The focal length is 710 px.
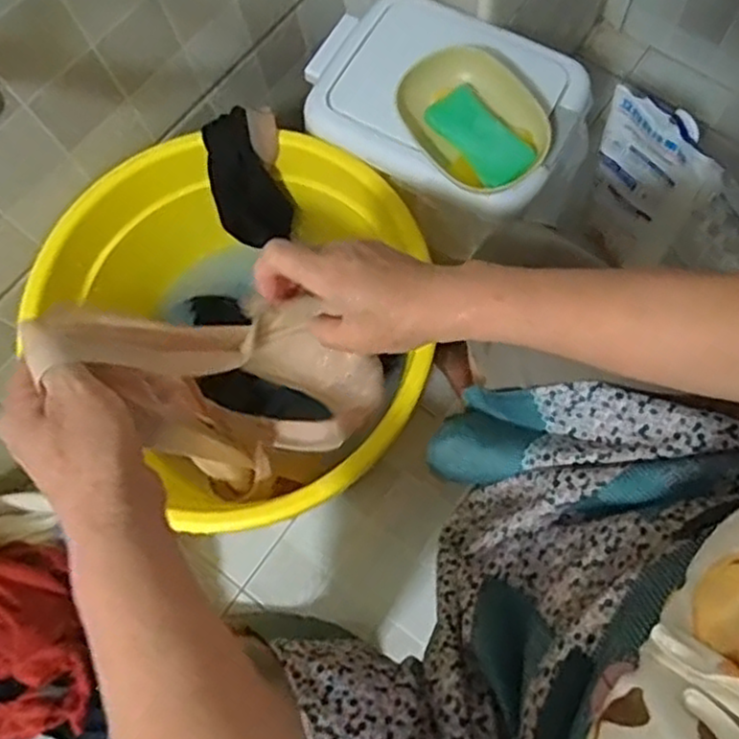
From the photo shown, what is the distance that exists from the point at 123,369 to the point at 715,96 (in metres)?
1.021

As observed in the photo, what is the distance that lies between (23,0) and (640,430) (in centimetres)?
54.1

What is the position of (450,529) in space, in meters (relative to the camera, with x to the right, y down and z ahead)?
(0.065, 0.124, 0.578)

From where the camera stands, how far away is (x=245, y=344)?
19.50 inches

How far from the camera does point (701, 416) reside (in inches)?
17.58

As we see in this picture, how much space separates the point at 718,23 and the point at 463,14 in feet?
1.594

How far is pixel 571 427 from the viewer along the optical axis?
0.509 m

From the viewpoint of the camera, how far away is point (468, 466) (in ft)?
1.777

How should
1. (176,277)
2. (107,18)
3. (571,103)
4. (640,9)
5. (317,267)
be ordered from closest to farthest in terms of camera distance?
(317,267), (107,18), (571,103), (176,277), (640,9)

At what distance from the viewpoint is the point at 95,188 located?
682 mm

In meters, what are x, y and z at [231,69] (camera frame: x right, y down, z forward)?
(-0.148, -0.325, 0.753)

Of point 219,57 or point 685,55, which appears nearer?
point 219,57

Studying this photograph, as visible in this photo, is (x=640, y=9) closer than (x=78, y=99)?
No

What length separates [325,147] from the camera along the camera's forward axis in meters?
0.680

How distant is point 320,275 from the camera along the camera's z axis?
0.450 m

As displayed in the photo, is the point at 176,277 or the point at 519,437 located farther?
the point at 176,277

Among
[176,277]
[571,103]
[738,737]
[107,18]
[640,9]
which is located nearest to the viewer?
[738,737]

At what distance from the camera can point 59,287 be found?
688 mm

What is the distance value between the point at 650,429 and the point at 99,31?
0.541 metres

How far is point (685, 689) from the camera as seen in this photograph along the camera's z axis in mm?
291

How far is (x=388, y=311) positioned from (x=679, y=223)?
55.1cm

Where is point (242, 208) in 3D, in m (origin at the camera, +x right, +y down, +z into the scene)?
(-0.131, -0.171, 0.747)

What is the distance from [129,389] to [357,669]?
0.227 meters
